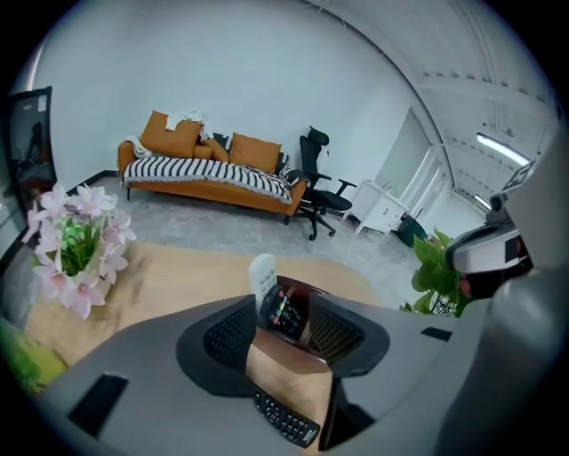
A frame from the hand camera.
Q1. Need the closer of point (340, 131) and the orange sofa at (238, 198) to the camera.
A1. The orange sofa at (238, 198).

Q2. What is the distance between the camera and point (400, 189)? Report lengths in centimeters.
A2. 229.8 cm.

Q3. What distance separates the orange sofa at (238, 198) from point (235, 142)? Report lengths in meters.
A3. 0.655 m.

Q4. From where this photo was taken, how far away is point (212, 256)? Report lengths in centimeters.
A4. 31.0 cm.

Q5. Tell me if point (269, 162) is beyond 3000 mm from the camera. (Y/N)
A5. N.

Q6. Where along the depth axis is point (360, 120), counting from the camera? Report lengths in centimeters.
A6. 135.2 cm.

